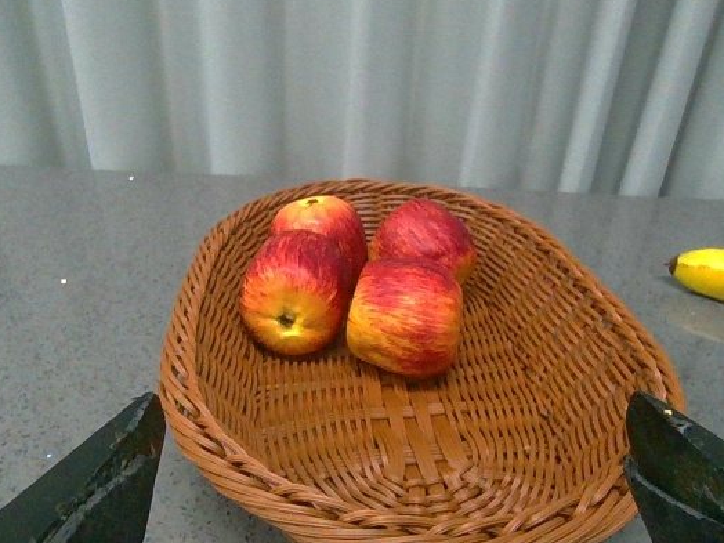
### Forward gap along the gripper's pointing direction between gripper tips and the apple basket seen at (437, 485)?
~0.098 m

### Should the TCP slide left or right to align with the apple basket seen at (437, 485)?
right

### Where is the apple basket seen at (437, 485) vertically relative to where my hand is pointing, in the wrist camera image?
down by 0.139 m

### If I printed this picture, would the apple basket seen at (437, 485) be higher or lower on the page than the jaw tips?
lower

